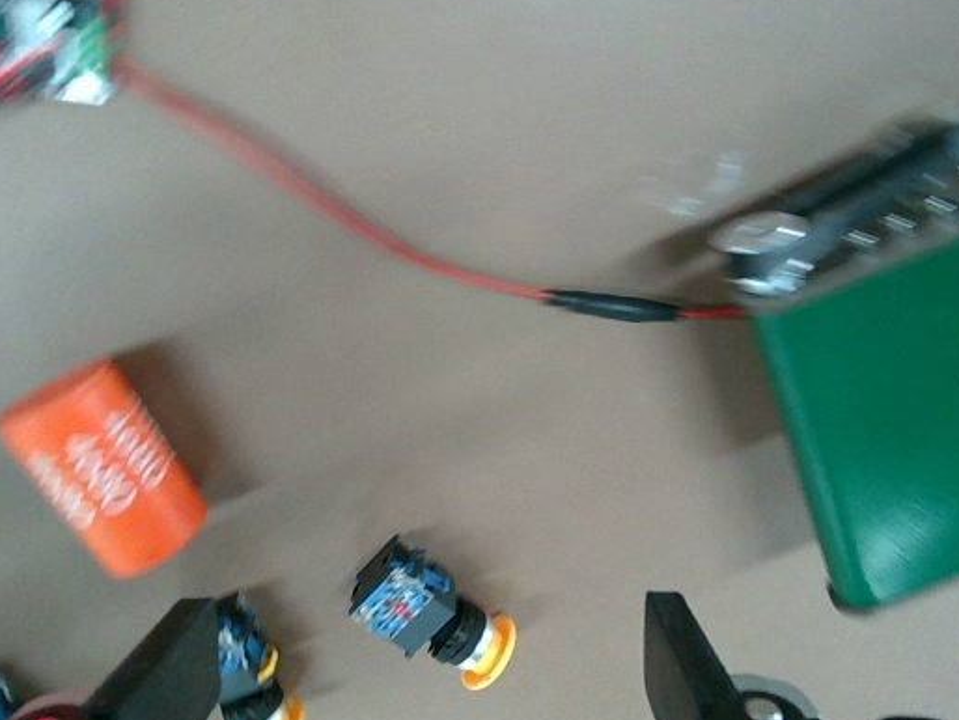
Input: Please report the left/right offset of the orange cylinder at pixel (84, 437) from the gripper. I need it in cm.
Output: 14.3 centimeters to the left
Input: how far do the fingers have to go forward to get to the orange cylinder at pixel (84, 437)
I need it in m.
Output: 0.115 meters
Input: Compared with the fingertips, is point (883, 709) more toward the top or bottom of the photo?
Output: bottom
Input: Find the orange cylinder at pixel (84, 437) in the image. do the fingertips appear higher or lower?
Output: lower
